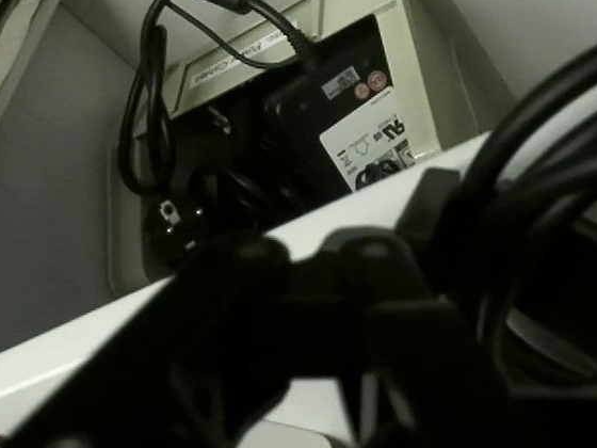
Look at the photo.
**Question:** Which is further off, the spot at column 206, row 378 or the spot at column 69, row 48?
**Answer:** spot at column 69, row 48

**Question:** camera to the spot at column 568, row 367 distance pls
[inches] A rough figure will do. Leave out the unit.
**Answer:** 6

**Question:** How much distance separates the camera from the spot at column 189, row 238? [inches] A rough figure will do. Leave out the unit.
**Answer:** 18

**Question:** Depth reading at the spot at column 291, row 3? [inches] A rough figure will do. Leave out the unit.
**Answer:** 19

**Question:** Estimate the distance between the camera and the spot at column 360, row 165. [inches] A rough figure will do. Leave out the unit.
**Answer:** 17

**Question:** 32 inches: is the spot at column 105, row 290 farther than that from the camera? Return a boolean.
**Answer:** false

